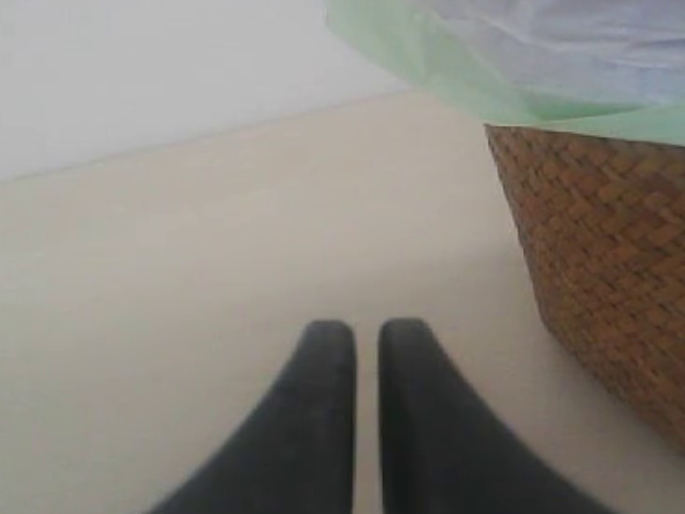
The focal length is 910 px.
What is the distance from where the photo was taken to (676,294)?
285 millimetres

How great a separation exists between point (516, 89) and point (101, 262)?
39.9cm

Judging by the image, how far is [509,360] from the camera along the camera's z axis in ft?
1.366

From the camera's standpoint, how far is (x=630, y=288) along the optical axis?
0.997 feet

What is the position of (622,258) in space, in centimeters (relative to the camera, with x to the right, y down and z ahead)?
(9.2, 0.1, 29.8)

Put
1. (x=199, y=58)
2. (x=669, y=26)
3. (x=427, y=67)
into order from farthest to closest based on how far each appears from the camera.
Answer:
(x=199, y=58)
(x=427, y=67)
(x=669, y=26)

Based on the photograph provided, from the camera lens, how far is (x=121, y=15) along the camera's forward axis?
2.103 ft

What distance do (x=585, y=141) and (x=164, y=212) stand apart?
39.3cm

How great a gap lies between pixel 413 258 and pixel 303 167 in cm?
14.9

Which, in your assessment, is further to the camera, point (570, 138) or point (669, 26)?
point (570, 138)

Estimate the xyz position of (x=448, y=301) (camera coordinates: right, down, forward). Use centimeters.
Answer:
(5.3, 2.2, 46.2)

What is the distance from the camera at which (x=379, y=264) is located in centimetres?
50.2

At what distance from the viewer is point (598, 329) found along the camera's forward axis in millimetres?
345

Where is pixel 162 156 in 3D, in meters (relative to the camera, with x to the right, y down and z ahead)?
(-0.136, -0.076, 0.692)

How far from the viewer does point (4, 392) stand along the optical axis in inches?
19.26

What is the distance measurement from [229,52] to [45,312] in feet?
0.764

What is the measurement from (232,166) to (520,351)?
0.298 meters

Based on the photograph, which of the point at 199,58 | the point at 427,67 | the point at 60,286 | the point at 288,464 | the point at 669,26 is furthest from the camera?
the point at 199,58

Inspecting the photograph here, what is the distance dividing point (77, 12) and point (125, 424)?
32.8cm

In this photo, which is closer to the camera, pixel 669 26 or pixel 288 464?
pixel 288 464

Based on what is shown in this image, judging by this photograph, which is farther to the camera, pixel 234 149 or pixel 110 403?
pixel 234 149

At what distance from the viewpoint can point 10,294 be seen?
1.885ft

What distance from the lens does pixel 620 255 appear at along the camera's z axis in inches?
11.69
